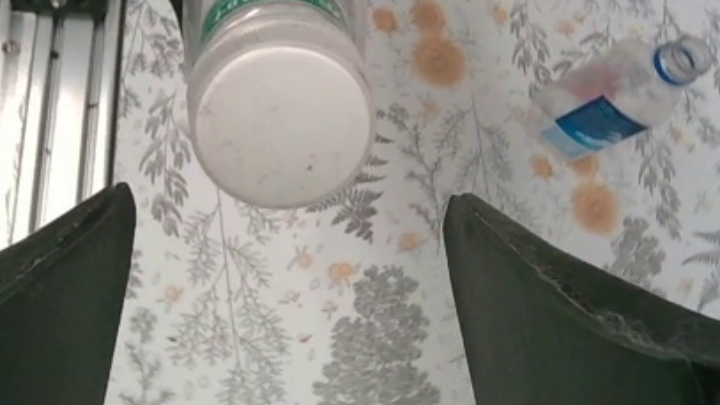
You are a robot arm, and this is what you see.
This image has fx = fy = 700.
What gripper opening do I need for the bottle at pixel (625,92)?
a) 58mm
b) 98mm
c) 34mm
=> a) 58mm
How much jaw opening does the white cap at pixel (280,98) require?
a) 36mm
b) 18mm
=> a) 36mm
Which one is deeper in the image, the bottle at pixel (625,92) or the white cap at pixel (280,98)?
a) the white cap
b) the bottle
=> b) the bottle
